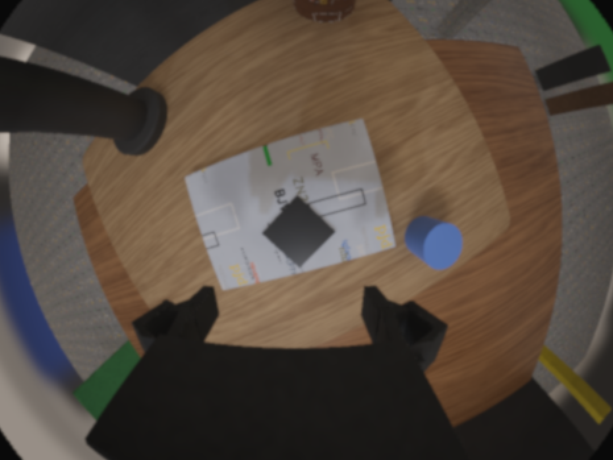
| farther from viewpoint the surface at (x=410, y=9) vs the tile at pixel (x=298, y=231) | The surface at (x=410, y=9). |
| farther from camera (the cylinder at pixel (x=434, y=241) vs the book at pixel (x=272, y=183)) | The book. |
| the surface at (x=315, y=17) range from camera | 17.5cm. |
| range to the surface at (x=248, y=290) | 25.1cm. |
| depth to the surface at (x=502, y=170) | 20.8cm. |
